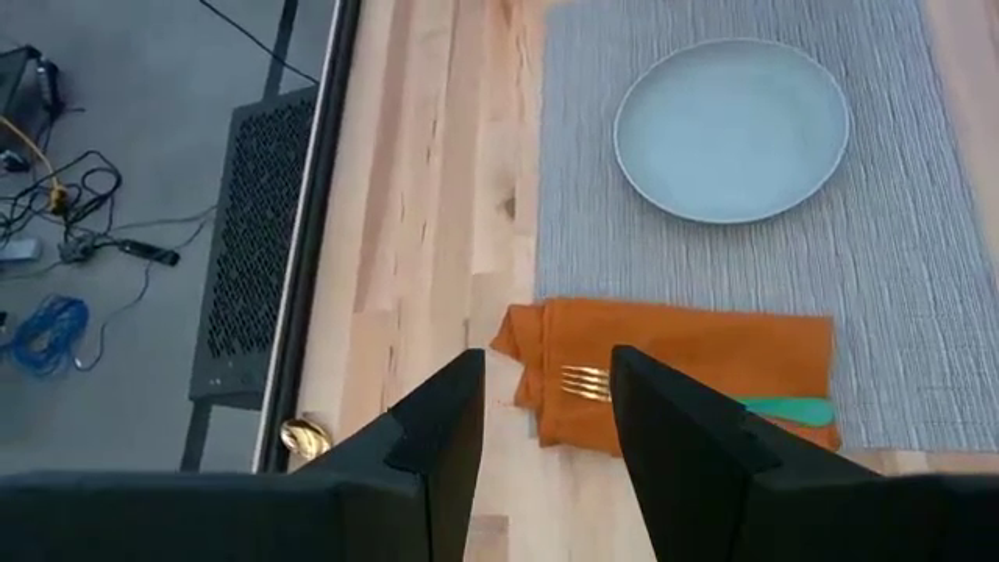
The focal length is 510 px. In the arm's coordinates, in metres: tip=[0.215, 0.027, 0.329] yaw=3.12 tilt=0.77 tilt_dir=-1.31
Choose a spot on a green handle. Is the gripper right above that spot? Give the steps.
Green handle: pixel (809, 412)
Where the gripper would land: (626, 460)
Offset right in the image ≈ 0.138 m
Offset up in the image ≈ 0.031 m
Image right, in the arm's axes = (cos(yaw), sin(yaw)) = (cos(3.12), sin(3.12)) = (-1.000, 0.022)
Image up, in the arm's axes = (-sin(yaw), cos(yaw)) = (-0.022, -1.000)
Move = offset right × image right + offset up × image up = 0.138 × (-1.000, 0.022) + 0.031 × (-0.022, -1.000) = (-0.139, -0.028) m
Goal = tip + move = (0.215, 0.027) + (-0.139, -0.028) = (0.076, -0.001) m
Distance to move = √((-0.139)² + (-0.028)²) = 0.142 m
Lined up (within 0.02 m)? 0.142 ≥ 0.02, so no
